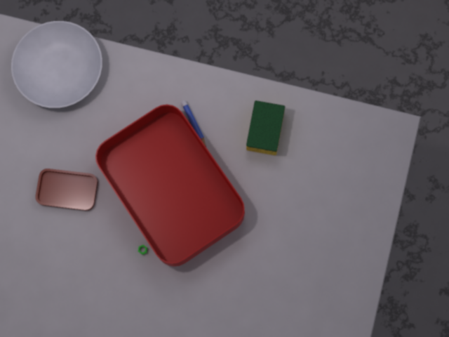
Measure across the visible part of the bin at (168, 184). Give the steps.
True span ≈ 18.9 cm
Edge pixels: (128, 212), (212, 156)
Span in the image = sqrt((212 - 128)^2 + (212 - 156)^2) = 101 px
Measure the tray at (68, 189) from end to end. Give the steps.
True span ≈ 11.5 cm
Edge pixels: (37, 186), (96, 193)
Span in the image = sqrt((96 - 37)^2 + (193 - 186)^2) = 59 px
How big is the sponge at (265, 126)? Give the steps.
True span ≈ 9.5 cm
Edge pixels: (260, 152), (270, 102)
Span in the image = sqrt((270 - 260)^2 + (152 - 102)^2) = 51 px
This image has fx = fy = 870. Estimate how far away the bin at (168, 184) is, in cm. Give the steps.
Depth = focal length * true span / span in the image = 870 * 18.9 / 101 = 162.8 cm
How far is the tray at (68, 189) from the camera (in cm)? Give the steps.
Depth = focal length * true span / span in the image = 870 * 11.5 / 59 = 169.6 cm
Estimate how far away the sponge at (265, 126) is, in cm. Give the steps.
Depth = focal length * true span / span in the image = 870 * 9.5 / 51 = 162.1 cm
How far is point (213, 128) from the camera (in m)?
1.661
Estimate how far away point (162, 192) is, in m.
1.635
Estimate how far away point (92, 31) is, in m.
2.627
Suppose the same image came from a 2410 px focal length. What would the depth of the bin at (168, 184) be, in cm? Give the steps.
Depth = focal length * true span / span in the image = 2410 * 18.9 / 101 = 451.0 cm
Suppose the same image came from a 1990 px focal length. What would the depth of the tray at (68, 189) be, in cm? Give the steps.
Depth = focal length * true span / span in the image = 1990 * 11.5 / 59 = 387.9 cm
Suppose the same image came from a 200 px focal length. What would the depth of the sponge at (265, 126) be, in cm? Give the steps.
Depth = focal length * true span / span in the image = 200 * 9.5 / 51 = 37.3 cm
